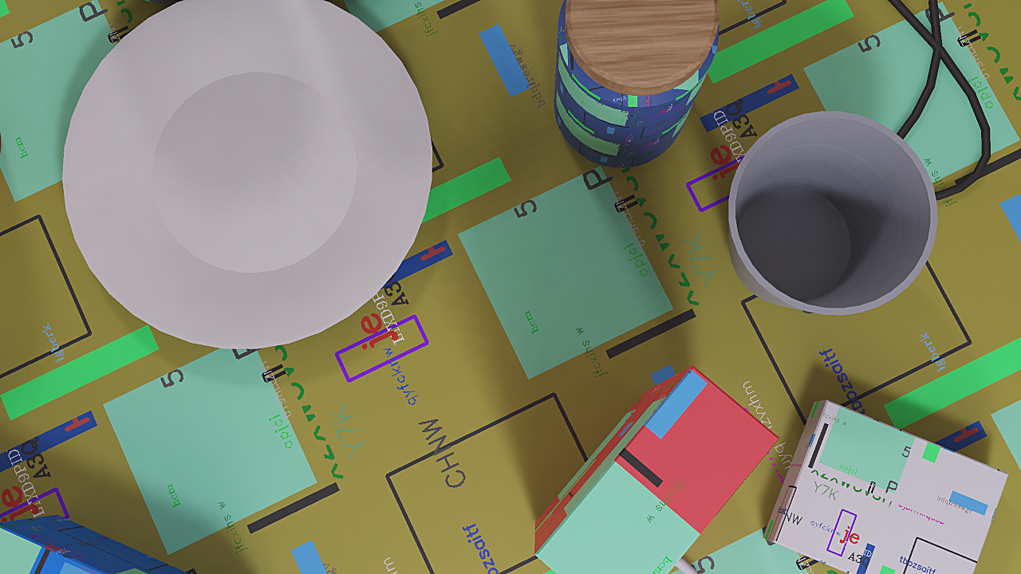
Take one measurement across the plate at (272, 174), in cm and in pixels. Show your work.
Actual size ≈ 18.2 cm
Edge pixels: (62, 174), (431, 174)
Size in pixels = 431 − 62 = 369 px
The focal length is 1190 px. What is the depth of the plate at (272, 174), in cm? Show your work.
Depth = focal length × actual size ÷ size in pixels = 1190 × 18.2 ÷ 369 = 58.7 cm
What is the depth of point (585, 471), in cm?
51.2
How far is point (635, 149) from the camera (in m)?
0.56
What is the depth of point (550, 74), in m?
0.61
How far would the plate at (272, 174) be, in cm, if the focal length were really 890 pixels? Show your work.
Depth = focal length × actual size ÷ size in pixels = 890 × 18.2 ÷ 369 = 43.9 cm
